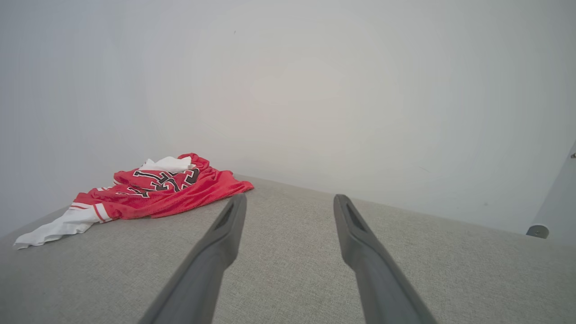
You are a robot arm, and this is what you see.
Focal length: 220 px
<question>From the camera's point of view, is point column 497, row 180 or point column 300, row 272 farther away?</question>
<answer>point column 497, row 180</answer>
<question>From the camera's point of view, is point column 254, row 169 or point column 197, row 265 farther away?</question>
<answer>point column 254, row 169</answer>
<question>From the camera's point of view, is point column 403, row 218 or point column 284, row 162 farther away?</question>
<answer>point column 284, row 162</answer>
